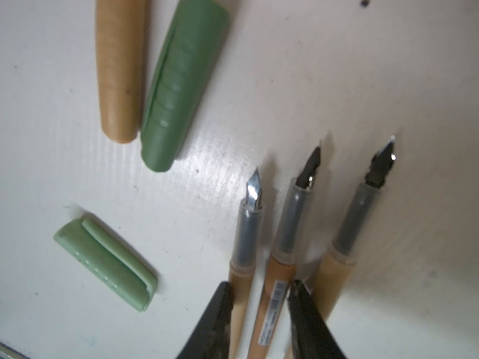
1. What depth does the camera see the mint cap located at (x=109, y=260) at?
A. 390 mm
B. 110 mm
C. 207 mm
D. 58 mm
B
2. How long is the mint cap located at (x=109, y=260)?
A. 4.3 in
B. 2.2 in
B
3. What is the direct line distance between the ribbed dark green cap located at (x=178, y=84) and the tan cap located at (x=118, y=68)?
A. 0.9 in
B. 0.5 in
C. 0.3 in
A
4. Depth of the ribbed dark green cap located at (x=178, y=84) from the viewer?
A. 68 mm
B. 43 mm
A
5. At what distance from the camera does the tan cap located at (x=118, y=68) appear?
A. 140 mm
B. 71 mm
B
